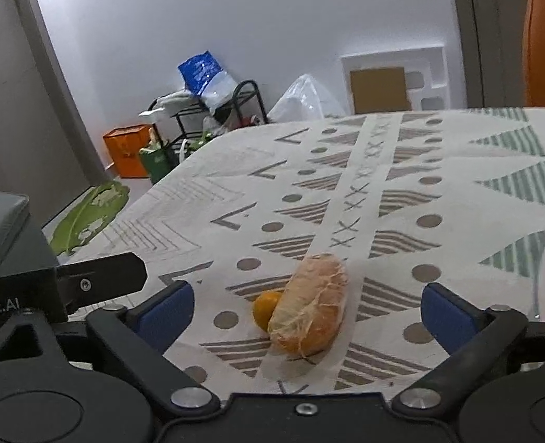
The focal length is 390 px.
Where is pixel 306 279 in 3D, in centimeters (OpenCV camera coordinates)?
(2.0, 3.4, 22.9)

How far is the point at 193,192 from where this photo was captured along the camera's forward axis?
1.407ft

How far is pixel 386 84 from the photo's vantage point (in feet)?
4.98

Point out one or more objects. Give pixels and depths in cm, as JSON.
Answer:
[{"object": "small orange", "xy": [267, 308], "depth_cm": 22.7}, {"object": "peeled segment", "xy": [309, 305], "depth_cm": 21.4}]

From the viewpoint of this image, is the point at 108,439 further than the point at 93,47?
No

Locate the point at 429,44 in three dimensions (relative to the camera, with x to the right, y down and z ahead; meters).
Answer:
(0.629, -0.715, 1.378)

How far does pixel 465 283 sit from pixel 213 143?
16.59 inches

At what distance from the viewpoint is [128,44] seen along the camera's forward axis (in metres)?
2.06

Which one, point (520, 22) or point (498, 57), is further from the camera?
point (498, 57)

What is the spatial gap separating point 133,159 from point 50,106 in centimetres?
74.7

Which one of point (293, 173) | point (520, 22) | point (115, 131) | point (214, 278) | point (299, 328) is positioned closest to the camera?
point (299, 328)

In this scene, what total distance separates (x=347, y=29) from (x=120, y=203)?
161.7 centimetres

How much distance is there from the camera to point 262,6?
1598 millimetres

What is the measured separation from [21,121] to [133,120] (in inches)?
31.21

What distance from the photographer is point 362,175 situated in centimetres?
34.3

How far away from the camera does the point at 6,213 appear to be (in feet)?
4.14

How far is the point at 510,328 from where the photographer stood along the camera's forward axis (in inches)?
2.93

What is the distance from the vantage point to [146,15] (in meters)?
1.88
